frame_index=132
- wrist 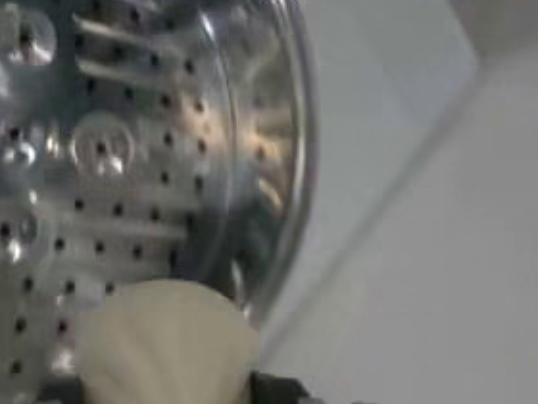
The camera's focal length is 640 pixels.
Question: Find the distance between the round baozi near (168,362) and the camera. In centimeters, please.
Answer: Approximately 21.3 cm.

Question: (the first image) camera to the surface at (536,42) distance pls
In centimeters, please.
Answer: Approximately 81.0 cm.

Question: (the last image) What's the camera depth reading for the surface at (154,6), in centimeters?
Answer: Approximately 38.0 cm.

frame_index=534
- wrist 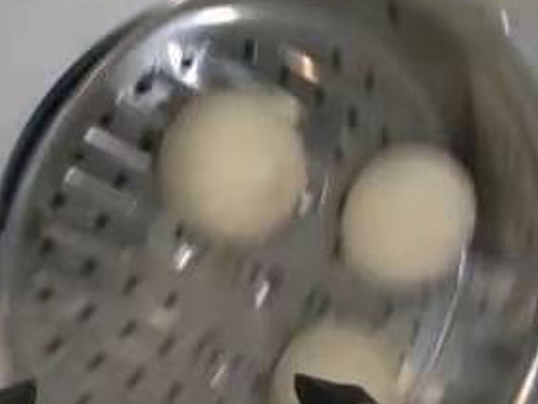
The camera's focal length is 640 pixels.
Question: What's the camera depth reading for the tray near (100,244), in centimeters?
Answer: Approximately 31.6 cm.

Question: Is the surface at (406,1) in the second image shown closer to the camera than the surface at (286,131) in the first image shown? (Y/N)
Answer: Y.

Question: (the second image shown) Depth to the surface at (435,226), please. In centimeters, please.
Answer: Approximately 36.6 cm.

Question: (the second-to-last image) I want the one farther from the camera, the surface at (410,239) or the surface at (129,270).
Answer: The surface at (410,239).

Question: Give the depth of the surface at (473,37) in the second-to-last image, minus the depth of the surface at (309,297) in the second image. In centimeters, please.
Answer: 53.3 cm.

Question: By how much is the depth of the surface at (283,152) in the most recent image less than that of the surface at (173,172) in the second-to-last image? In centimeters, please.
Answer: 6.7 cm.

